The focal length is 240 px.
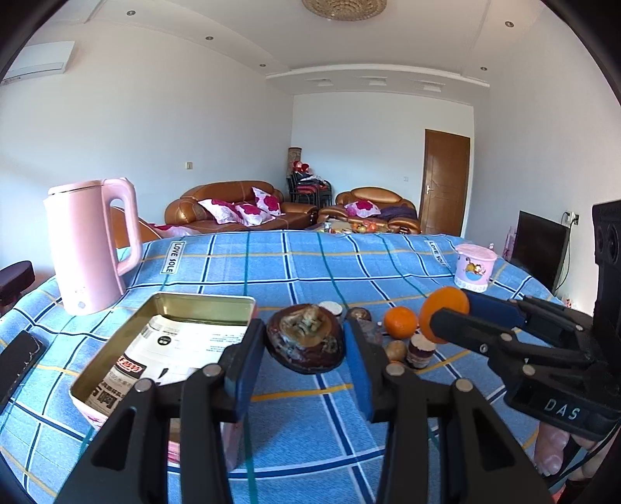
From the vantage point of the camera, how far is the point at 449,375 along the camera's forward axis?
21.5 cm

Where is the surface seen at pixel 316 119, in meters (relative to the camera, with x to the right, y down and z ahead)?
(0.243, -2.876, 4.035)

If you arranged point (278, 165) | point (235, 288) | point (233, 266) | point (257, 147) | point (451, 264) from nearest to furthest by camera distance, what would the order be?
1. point (235, 288)
2. point (233, 266)
3. point (451, 264)
4. point (257, 147)
5. point (278, 165)

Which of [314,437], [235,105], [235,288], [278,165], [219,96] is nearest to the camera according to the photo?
[314,437]

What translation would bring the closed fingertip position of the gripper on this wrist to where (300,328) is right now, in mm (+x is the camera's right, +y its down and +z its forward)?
(-1, -6, -25)

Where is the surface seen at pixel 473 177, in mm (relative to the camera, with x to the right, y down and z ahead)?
(3053, -1581, 3244)

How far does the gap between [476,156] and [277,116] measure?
3.706 m

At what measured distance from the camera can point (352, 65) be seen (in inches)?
104.22

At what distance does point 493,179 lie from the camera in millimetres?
2614

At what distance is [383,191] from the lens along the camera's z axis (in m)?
3.719

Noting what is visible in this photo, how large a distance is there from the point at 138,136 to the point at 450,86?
4362 millimetres

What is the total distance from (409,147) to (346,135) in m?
1.203

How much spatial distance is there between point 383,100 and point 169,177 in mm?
3845

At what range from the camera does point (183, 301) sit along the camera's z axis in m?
0.285

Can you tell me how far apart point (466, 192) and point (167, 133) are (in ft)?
15.381

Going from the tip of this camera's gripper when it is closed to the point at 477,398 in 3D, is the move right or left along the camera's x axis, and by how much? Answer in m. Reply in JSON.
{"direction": "right", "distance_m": 0.057}

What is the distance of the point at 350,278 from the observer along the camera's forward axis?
0.442 metres

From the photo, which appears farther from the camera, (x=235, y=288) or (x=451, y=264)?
(x=451, y=264)

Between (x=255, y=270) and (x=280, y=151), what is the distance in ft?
13.997

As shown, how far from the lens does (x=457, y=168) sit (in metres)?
3.366

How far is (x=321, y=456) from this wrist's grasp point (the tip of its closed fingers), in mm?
115

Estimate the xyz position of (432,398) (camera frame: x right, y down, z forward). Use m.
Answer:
(0.044, 0.045, 0.063)

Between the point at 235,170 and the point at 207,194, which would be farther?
the point at 235,170

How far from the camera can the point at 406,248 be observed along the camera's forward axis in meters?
0.534

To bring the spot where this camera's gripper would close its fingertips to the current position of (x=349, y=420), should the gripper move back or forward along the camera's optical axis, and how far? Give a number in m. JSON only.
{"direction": "forward", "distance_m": 0.043}

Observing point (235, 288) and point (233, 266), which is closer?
point (235, 288)

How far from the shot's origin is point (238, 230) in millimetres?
2156
